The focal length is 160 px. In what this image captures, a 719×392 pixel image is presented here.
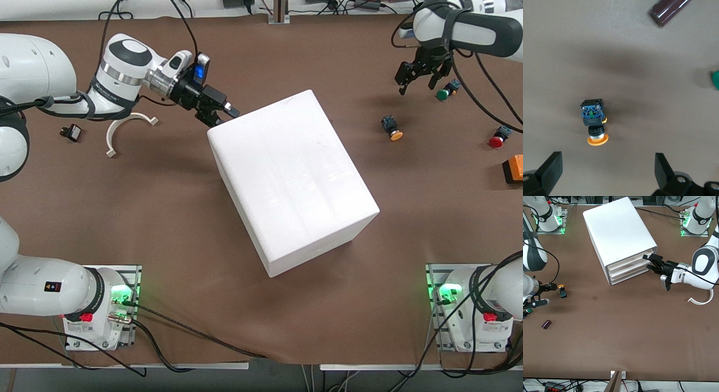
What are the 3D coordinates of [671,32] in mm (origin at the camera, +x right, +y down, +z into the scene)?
(77, -100, 240)

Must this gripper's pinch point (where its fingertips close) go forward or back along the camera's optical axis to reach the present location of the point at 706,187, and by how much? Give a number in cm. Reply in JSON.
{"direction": "back", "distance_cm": 6.7}

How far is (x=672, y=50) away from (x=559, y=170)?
22.4 centimetres

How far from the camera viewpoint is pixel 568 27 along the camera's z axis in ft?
0.798

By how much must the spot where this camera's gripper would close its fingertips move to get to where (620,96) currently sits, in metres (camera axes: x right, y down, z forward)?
(0.010, -0.064, 0.118)

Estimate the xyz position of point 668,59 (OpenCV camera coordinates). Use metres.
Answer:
(0.077, -0.063, 0.254)

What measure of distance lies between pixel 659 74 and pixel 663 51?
0.038 meters

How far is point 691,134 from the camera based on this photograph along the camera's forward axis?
304 mm

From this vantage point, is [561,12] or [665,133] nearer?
[561,12]

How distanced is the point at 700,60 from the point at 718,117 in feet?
0.376

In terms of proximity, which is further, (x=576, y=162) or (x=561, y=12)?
(x=576, y=162)

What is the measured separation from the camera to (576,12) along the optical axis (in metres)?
0.235

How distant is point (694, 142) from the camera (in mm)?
311

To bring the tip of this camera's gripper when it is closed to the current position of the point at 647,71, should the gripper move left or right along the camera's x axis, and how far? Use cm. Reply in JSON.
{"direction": "right", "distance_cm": 5.5}

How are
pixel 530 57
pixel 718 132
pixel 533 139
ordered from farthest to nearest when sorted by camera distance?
pixel 533 139 > pixel 718 132 > pixel 530 57

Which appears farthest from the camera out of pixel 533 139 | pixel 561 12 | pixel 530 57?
pixel 533 139

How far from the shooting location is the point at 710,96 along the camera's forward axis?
0.901 ft

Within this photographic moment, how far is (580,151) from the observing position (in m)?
0.331

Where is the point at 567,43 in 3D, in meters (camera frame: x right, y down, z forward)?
(-0.085, -0.088, 0.252)

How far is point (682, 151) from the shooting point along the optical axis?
32.0cm

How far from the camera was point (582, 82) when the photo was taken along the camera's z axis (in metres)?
0.275

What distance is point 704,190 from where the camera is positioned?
9.7 cm

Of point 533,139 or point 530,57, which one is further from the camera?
point 533,139

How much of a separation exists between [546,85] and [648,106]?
0.612ft

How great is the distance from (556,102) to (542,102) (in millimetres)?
27

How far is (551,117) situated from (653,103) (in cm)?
19.5

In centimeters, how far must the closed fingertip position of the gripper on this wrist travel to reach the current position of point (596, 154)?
18.4
